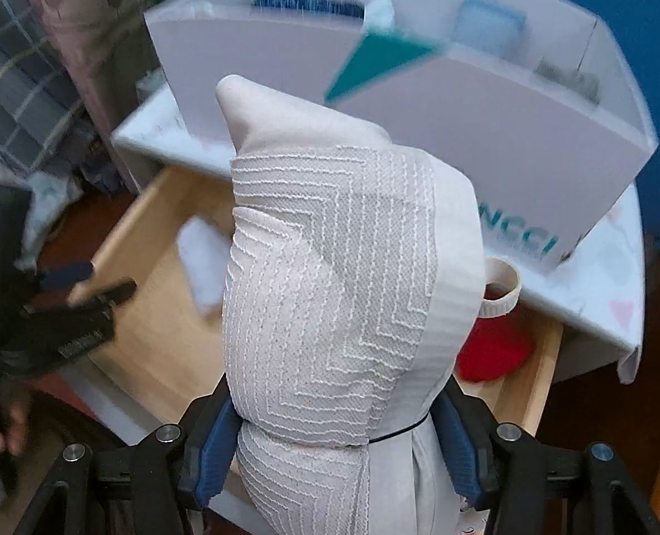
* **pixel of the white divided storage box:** x=506, y=123
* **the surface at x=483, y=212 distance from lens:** 18.7cm
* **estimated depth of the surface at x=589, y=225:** 14.9cm
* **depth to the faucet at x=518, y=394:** not in this picture
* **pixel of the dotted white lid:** not in this picture
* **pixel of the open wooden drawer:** x=150, y=311
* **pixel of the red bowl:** red bowl not visible
